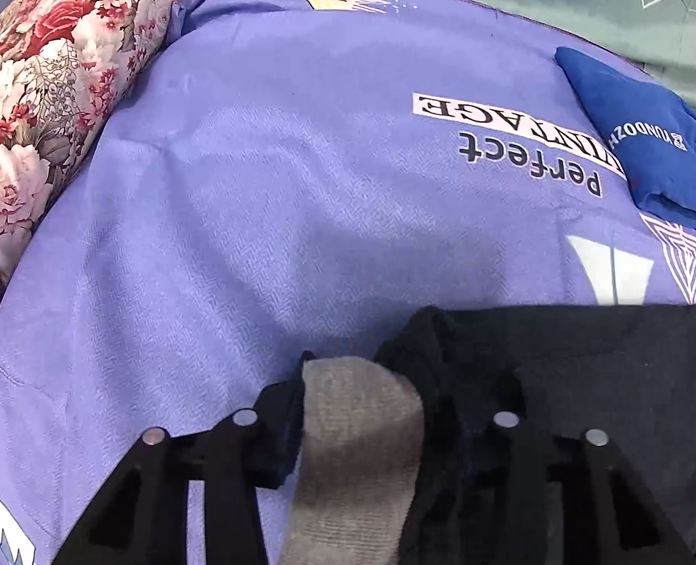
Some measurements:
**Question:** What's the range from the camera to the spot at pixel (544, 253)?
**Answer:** I'd estimate 14.5 cm.

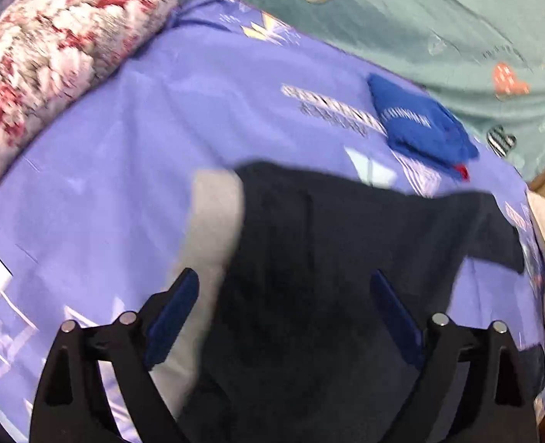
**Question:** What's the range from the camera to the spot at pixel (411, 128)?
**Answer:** I'd estimate 30.1 cm.

